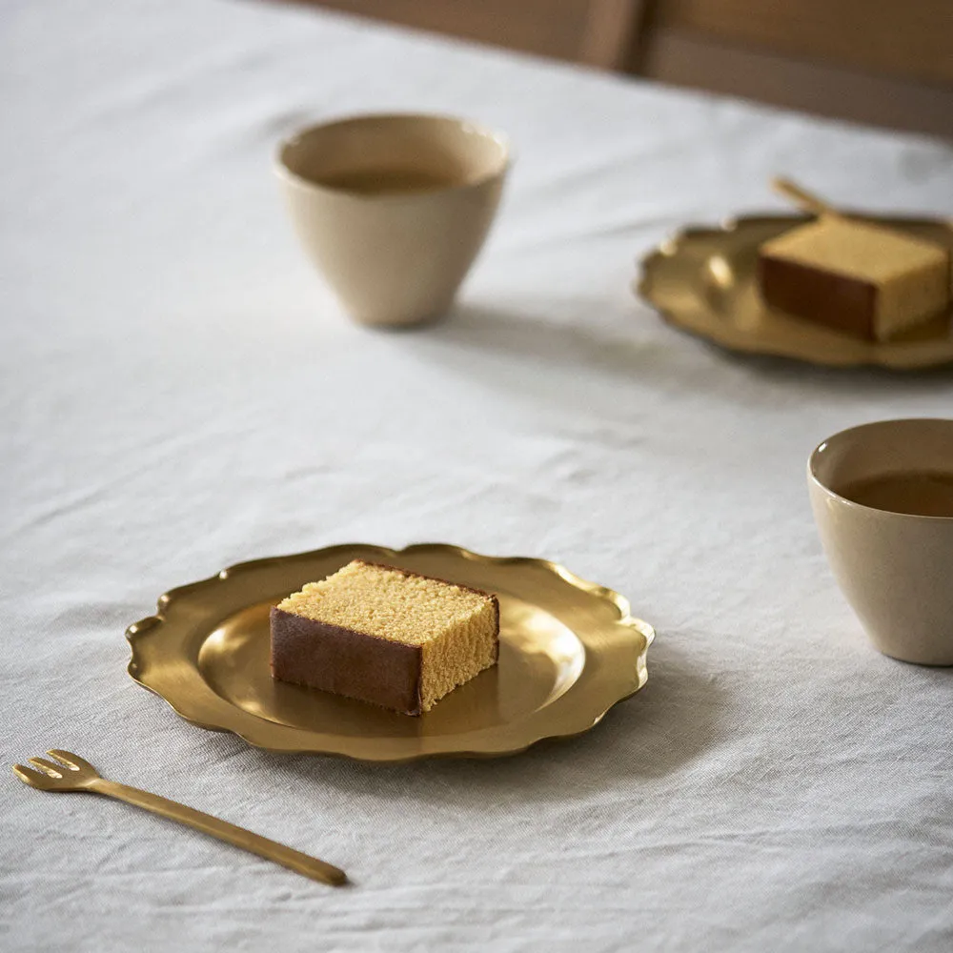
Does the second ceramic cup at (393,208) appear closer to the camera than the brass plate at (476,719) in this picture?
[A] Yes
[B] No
[B]

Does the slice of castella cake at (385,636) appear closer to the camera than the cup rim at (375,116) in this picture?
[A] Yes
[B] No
[A]

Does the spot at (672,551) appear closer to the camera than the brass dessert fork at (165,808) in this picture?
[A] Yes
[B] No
[B]

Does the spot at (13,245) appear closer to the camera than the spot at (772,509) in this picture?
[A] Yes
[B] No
[B]

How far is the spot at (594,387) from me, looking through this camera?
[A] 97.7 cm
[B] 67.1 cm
[A]

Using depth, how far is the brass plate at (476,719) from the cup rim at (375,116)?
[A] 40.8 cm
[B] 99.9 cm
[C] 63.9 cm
[A]

